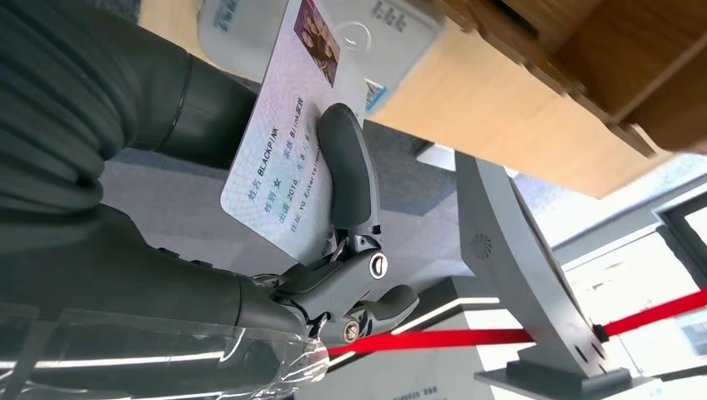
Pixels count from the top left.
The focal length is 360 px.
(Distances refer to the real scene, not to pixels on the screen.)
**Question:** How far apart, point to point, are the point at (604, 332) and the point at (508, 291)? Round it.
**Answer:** about 0.40 m

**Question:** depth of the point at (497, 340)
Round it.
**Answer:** about 1.02 m

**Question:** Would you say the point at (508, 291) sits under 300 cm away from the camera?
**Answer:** yes

